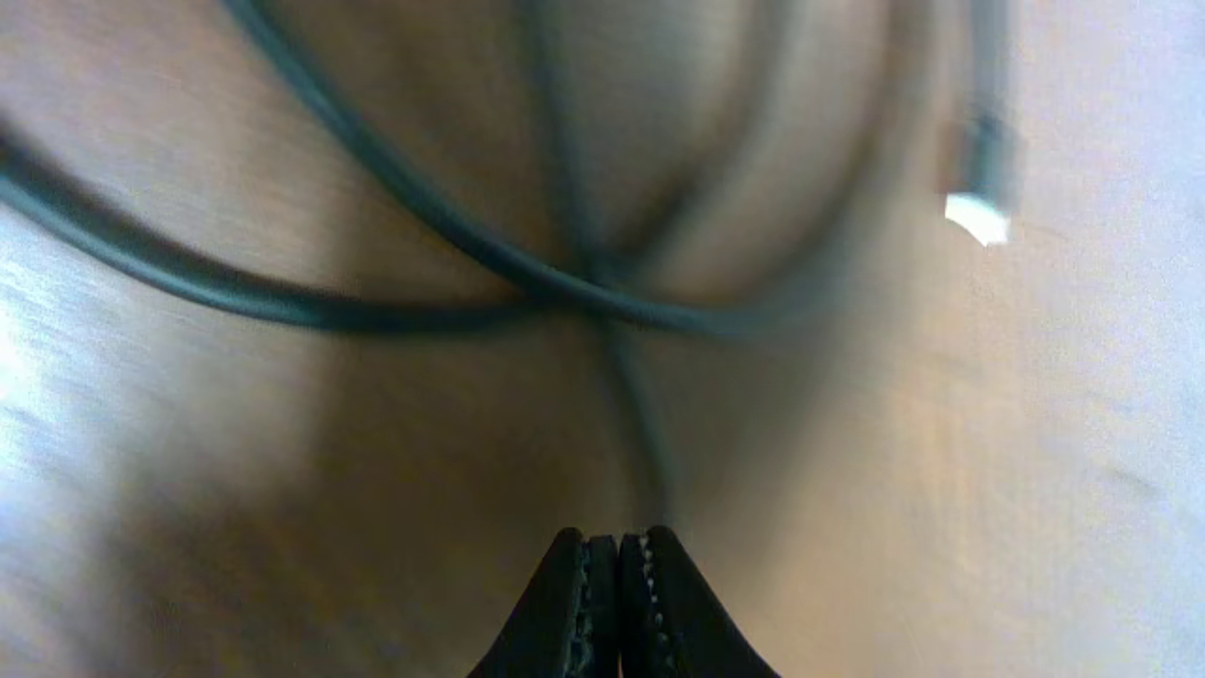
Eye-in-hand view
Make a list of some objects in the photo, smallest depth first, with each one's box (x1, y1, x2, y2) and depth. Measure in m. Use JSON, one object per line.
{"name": "dark green cable", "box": [0, 134, 527, 335], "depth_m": 0.068}
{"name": "dark green cable", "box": [516, 0, 674, 525], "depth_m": 0.106}
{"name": "dark green cable", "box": [224, 0, 926, 335], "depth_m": 0.143}

